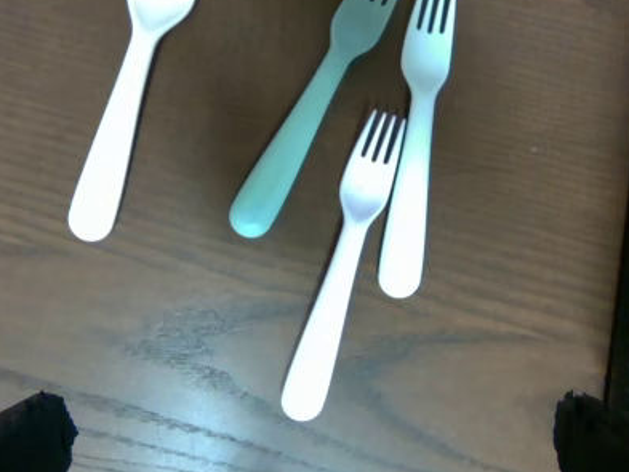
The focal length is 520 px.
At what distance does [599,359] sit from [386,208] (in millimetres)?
143

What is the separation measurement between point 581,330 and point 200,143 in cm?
22.5

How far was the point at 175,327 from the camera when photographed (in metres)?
0.263

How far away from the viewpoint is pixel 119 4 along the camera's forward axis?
10.30 inches

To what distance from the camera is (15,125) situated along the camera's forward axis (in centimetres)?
25.7

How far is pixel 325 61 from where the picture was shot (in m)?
0.267

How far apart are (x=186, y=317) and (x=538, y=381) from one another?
19.0 cm

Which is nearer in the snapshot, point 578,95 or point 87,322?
point 87,322

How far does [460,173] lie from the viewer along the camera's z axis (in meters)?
0.276

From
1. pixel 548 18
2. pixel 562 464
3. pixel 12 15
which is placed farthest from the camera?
pixel 548 18

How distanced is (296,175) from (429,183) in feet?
0.229

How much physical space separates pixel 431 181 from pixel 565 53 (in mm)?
102

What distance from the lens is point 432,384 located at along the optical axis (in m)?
0.274

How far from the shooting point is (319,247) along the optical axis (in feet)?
0.883

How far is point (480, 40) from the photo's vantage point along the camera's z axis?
0.277 meters

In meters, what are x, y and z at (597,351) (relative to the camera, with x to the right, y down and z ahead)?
(0.153, 0.062, 0.281)

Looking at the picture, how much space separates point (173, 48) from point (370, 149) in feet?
0.370

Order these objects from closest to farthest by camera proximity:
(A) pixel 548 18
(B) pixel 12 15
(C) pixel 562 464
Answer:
(C) pixel 562 464
(B) pixel 12 15
(A) pixel 548 18

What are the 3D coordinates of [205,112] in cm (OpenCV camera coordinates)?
(-5.6, -6.3, 26.5)

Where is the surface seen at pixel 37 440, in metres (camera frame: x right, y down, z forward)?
(-0.046, 0.034, 0.085)

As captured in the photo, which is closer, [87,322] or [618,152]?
[87,322]

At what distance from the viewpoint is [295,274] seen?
0.880 ft

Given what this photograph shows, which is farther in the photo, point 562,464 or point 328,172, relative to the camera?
point 328,172
